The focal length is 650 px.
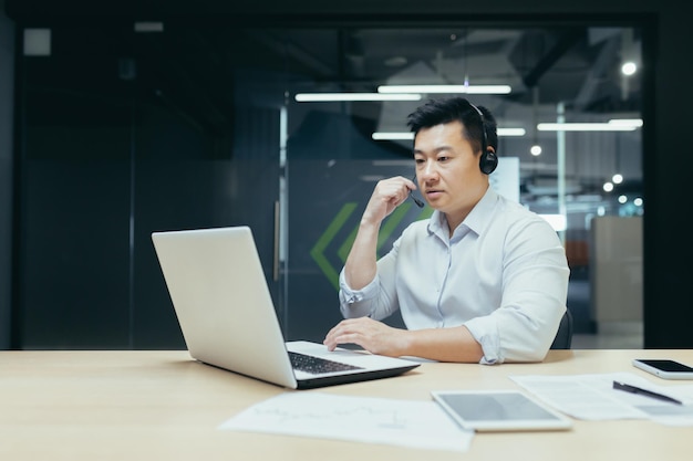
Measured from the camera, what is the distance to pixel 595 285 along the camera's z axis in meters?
4.23

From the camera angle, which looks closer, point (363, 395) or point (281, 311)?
point (363, 395)

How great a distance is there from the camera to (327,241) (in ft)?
14.0

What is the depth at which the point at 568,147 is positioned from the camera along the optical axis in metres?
4.23

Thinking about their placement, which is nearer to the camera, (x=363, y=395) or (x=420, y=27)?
(x=363, y=395)

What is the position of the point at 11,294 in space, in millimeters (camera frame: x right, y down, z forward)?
(-2269, 435, 4375)

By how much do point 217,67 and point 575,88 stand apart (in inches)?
93.2

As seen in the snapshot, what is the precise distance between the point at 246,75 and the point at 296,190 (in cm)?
83

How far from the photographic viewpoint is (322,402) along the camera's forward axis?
104cm

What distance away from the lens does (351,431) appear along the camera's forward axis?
88cm

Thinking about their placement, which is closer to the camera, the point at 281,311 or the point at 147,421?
the point at 147,421

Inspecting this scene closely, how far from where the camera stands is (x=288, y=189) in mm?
4285

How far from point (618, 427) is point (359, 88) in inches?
141

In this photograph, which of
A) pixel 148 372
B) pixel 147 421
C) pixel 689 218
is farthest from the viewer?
pixel 689 218

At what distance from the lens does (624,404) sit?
3.39ft

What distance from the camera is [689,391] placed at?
115 cm

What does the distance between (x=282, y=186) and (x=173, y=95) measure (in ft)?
3.13

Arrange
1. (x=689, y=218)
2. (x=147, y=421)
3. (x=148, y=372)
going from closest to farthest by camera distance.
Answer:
(x=147, y=421)
(x=148, y=372)
(x=689, y=218)

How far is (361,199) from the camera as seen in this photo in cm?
427

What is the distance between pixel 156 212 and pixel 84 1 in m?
1.42

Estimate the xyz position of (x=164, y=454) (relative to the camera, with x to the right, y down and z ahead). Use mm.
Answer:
(-228, 282, 809)

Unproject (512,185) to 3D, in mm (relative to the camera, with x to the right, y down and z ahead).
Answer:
(1080, -296, 4215)

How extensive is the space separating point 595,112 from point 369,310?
2850 millimetres
